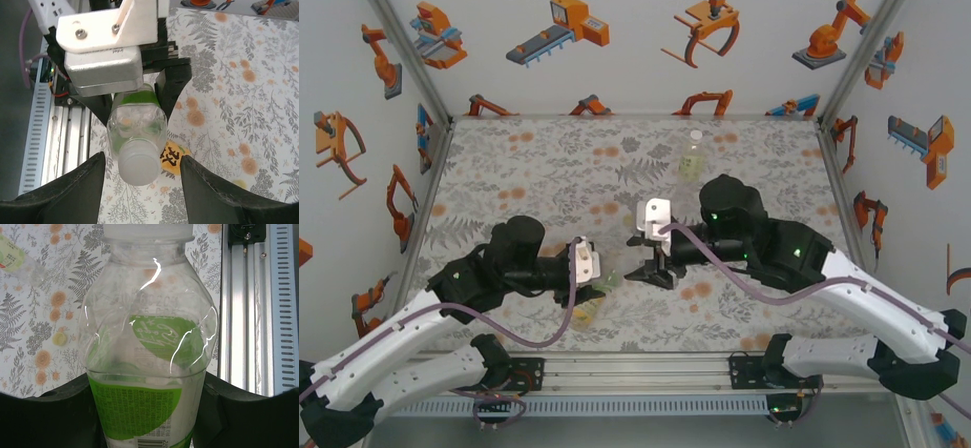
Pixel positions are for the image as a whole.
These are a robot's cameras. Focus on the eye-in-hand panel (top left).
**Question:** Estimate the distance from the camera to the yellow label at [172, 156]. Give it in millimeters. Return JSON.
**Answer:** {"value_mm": 438}

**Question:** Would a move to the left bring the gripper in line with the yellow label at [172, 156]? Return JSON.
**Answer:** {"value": false}

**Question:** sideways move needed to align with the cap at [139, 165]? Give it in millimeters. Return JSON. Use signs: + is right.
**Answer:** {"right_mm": -2}

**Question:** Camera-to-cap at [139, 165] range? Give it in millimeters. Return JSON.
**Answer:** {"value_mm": 149}

